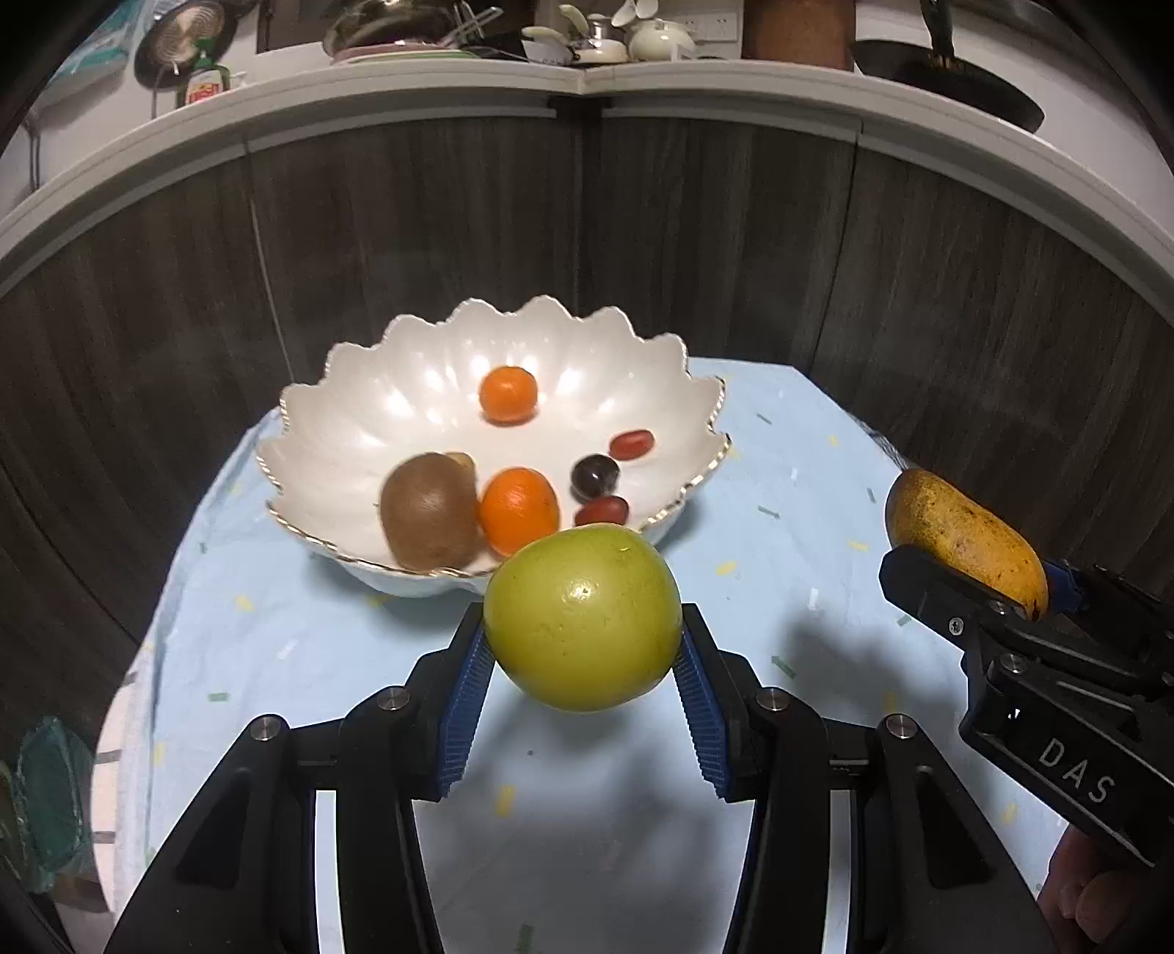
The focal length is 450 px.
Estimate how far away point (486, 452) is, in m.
0.306
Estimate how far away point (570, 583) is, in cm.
9.0
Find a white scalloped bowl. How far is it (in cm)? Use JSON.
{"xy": [389, 402], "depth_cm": 32.0}
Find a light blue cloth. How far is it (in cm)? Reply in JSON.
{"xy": [580, 836], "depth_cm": 14.2}
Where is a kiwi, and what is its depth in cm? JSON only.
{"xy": [430, 494], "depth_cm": 19.9}
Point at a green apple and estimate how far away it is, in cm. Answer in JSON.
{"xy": [585, 607], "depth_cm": 8.8}
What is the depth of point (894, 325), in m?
0.347
